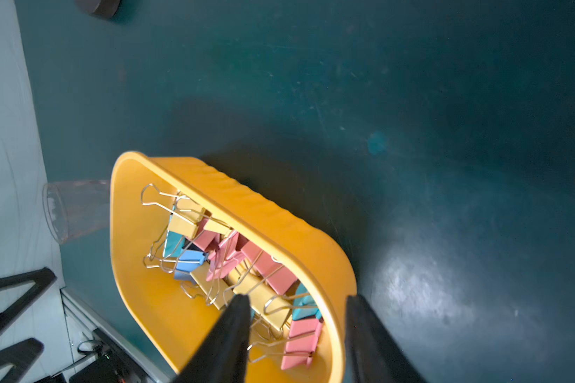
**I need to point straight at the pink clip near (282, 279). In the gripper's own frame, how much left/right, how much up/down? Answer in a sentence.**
It's 1.0 centimetres left and 7.0 centimetres down.

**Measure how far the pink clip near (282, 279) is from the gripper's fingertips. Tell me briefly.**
10.3 centimetres, roughly.

